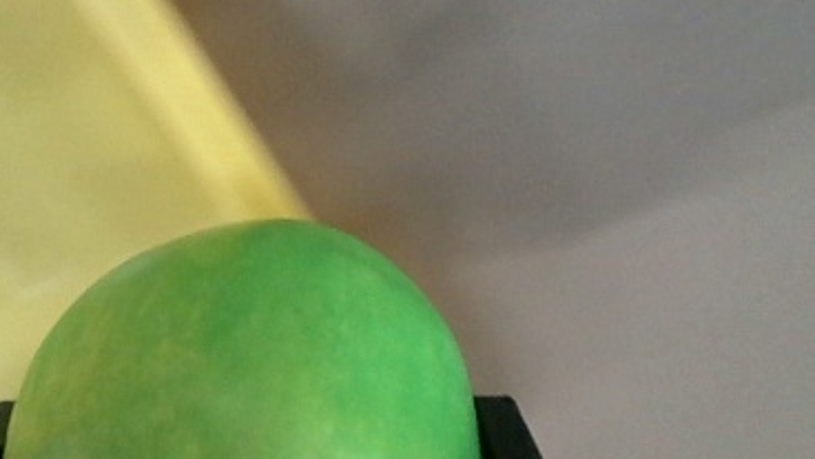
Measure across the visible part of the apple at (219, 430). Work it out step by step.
Physical span ≈ 7.1 cm
Edges: (7, 430), (479, 430)
Span in pixels = 479 - 7 = 472 px
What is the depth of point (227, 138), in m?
0.191
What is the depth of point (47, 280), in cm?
25.2
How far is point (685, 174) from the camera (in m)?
0.231
